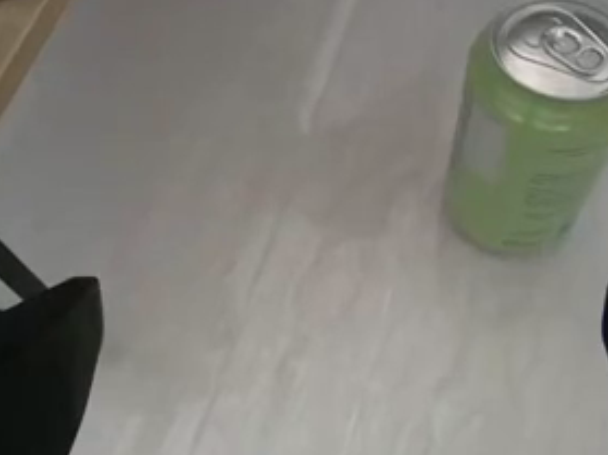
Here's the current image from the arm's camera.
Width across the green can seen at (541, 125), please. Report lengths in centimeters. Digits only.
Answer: 6.6
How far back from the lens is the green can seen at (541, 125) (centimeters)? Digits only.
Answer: 26.1
